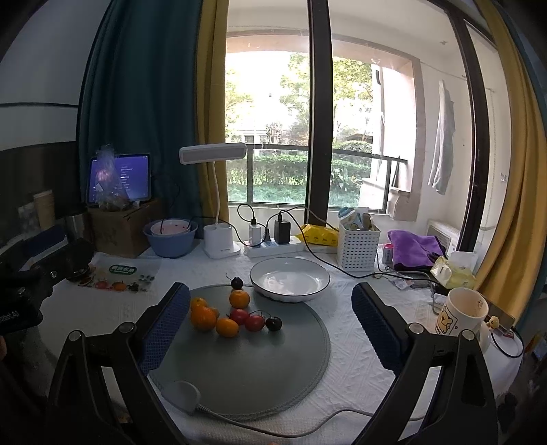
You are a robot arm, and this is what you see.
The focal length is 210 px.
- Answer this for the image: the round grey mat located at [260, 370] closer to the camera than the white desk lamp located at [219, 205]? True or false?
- true
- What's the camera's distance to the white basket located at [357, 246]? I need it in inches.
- 19.6 inches or so.
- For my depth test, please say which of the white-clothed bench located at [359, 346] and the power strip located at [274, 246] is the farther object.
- The power strip.
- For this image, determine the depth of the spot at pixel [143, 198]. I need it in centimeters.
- I'd say 61.6 centimeters.
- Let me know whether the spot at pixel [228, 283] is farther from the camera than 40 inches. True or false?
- false
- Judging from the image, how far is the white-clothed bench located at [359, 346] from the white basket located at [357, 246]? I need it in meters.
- That's roughly 0.270 meters.
